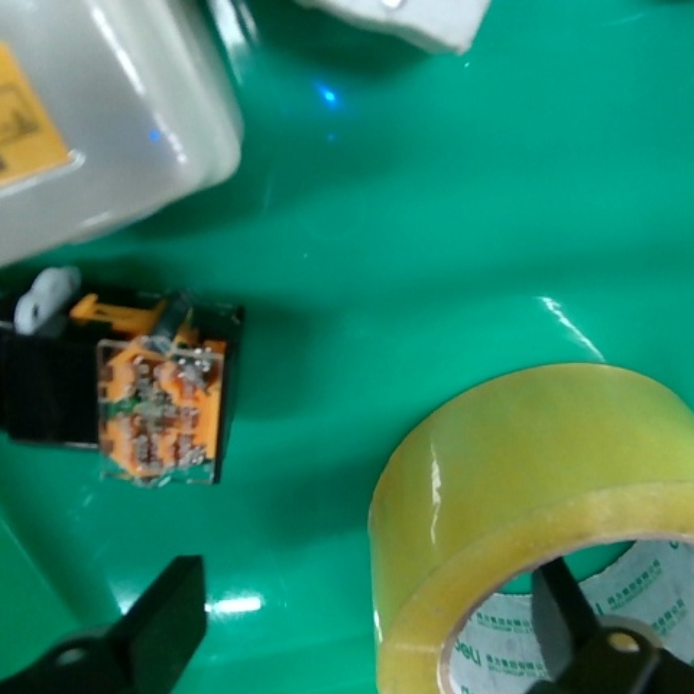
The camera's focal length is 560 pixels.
Moving at the same steady speed straight from the camera, which could the gripper reach last, the tape at (560,463) or the yellow label at (25,136)?
Answer:
The tape.
If this image were projected onto a thin screen and watched from behind the screen, would the tape at (560,463) appear to the right or left of the yellow label at (25,136)?
Answer:
Left.
Moving straight from the camera at a steady speed, which of the tape at (560,463) or the yellow label at (25,136) would be reached later?
Answer:
The tape.
If a robot used the tape at (560,463)'s position as its estimate of where the yellow label at (25,136) is, which way would that estimate be off in the image, right or left?
Answer:
Right.
